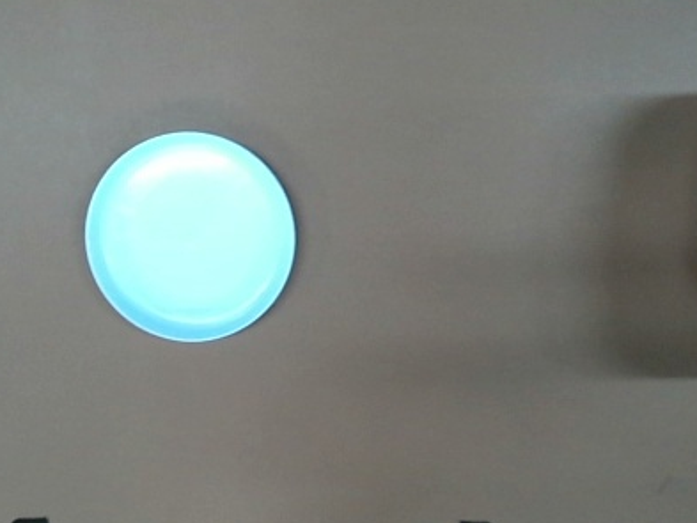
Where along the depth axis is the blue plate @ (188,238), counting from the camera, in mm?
612 millimetres.

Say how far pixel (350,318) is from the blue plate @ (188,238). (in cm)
16.4 centimetres.

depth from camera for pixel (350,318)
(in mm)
636 millimetres.

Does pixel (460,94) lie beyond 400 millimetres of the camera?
Yep.

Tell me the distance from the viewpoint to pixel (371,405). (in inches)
25.5 inches.

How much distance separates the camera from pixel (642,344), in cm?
65.4 centimetres.

